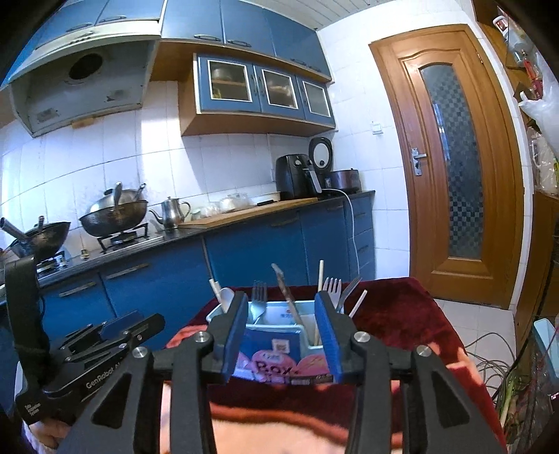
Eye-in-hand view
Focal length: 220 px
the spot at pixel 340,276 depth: 1.248 meters.
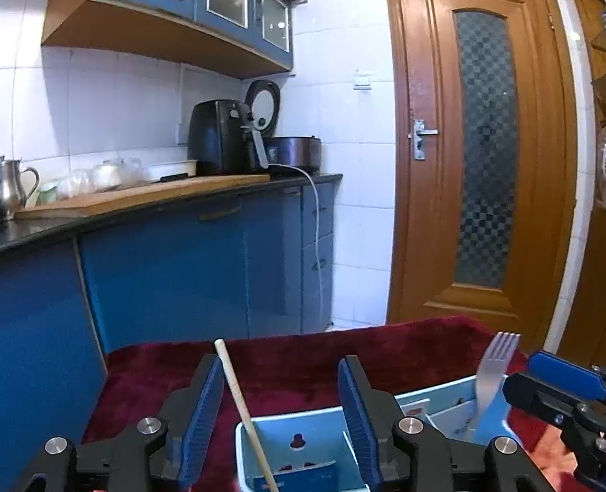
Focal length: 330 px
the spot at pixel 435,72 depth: 1.189 meters.
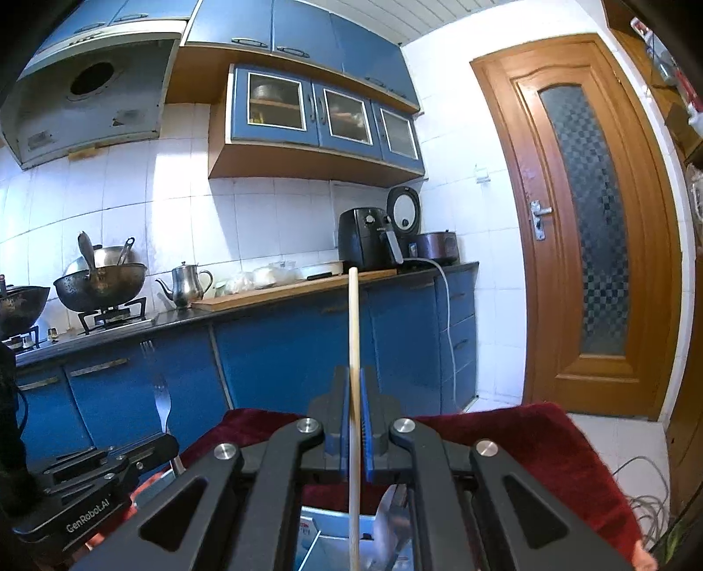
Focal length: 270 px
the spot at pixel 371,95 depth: 1.067 meters.
